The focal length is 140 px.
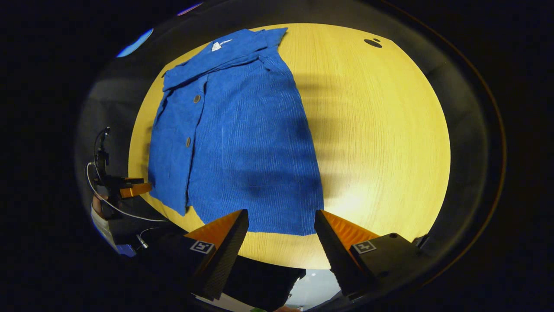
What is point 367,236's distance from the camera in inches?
2.96

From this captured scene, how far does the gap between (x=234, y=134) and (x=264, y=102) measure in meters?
0.079

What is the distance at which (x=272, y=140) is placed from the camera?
0.203 metres

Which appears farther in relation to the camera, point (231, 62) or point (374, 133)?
point (231, 62)

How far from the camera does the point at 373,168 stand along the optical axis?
170mm

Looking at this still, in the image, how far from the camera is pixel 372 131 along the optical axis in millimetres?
175

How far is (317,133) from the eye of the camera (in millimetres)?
196

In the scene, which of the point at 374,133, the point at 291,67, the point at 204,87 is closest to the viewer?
the point at 374,133

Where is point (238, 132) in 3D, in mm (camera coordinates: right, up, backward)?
(-65, 50, -217)

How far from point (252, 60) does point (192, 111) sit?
0.620ft

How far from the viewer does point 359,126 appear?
0.593 feet

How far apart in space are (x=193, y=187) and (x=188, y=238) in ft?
0.642

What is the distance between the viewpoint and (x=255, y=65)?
226 mm

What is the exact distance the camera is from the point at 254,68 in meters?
0.226

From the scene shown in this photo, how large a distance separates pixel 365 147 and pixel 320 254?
210mm

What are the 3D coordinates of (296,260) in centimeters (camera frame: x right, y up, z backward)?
(3.2, -20.3, -18.3)

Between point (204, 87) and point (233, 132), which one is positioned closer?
point (233, 132)

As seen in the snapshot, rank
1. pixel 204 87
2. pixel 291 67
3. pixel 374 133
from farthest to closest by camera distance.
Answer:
pixel 204 87, pixel 291 67, pixel 374 133

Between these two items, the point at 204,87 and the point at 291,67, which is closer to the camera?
the point at 291,67

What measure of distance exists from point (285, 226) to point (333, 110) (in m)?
0.215

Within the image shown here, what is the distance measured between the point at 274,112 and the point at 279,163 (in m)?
0.091

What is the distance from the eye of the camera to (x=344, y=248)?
6.8 cm

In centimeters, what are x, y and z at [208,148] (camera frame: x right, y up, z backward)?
(-12.7, 2.2, -23.1)
